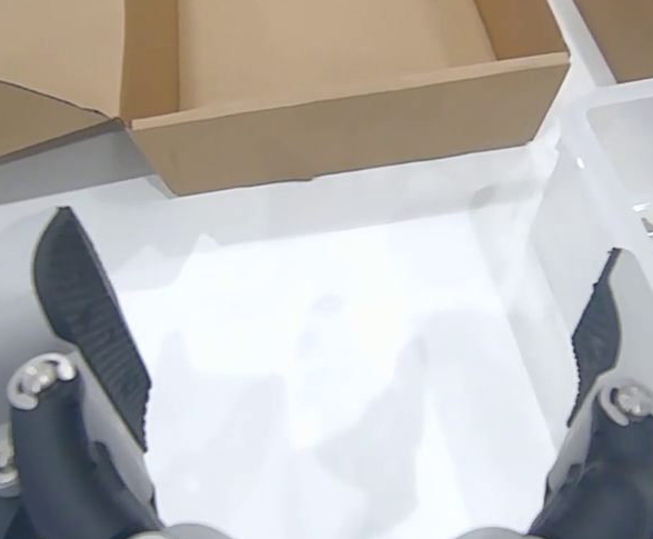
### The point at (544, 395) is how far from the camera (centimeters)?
25.2 centimeters

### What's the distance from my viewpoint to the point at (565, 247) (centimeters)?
24.3 centimeters

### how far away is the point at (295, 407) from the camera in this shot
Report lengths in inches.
10.0 inches

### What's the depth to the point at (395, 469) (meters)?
0.243 meters

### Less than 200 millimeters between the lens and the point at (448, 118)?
no

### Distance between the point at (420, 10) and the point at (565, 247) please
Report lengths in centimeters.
18.9 centimeters

